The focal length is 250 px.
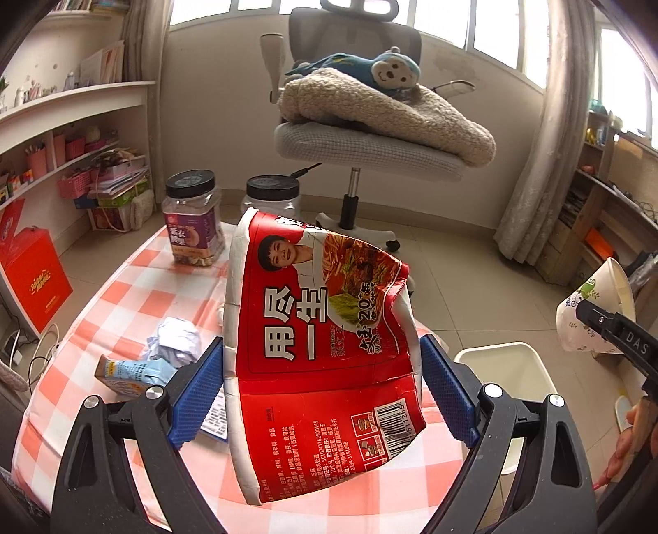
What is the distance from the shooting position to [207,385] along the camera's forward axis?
85 millimetres

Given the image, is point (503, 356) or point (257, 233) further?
point (503, 356)

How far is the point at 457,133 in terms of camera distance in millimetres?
457

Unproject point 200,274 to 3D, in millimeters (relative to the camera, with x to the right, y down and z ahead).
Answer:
(-230, 4, 433)

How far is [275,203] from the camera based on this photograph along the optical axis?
1.291 feet

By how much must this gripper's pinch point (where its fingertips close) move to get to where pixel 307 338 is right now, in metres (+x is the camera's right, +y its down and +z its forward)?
(-0.007, -0.005, -0.022)

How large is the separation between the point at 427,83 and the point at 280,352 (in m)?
1.347

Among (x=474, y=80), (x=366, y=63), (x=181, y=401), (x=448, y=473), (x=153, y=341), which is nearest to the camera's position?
(x=181, y=401)

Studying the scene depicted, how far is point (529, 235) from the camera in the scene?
1030 millimetres

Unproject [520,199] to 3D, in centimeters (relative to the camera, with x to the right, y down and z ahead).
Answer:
(103.8, -38.6, 99.8)

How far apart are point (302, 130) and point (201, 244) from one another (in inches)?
11.47

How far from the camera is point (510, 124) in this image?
0.943 metres

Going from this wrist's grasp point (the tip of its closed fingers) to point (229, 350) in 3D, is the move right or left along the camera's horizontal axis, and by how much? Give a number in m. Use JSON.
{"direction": "left", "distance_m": 0.040}

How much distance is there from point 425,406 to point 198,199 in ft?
1.520

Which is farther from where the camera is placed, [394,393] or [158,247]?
[158,247]

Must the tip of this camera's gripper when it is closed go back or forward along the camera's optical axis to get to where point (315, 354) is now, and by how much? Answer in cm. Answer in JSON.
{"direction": "back", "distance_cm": 2.3}

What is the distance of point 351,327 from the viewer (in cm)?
11.4

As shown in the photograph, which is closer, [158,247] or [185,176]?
[185,176]

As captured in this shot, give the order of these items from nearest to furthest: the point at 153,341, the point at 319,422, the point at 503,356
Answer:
1. the point at 319,422
2. the point at 153,341
3. the point at 503,356

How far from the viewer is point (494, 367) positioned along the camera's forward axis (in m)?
0.382

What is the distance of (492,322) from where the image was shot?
2.620ft

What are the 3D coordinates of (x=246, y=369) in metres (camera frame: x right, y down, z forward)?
(-0.033, 0.041, 0.099)

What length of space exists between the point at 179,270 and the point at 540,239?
1622mm

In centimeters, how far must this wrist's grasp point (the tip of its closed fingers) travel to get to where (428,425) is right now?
24.0

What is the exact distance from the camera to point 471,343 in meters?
0.712

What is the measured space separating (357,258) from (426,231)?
1.351 meters

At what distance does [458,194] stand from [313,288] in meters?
1.429
